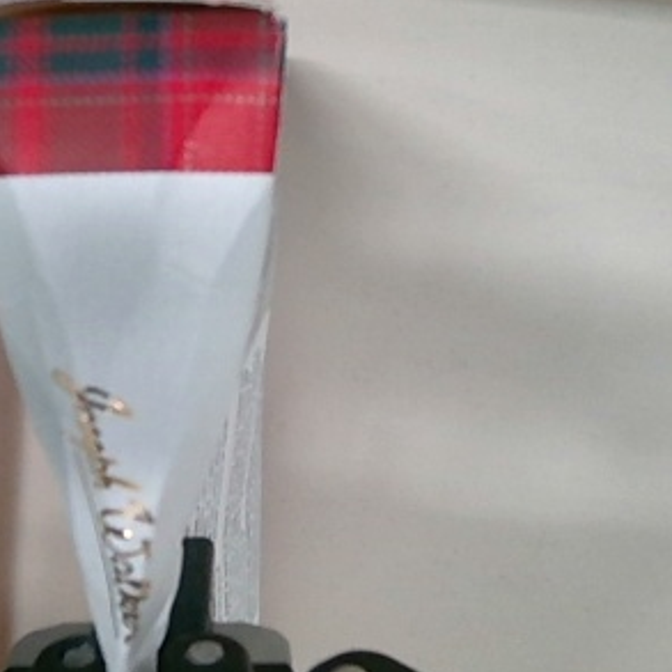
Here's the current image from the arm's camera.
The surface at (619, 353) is 0.0 centimetres above the tabletop.
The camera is 22.3 centimetres above the tabletop.
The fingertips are 7.1 centimetres off the tabletop.
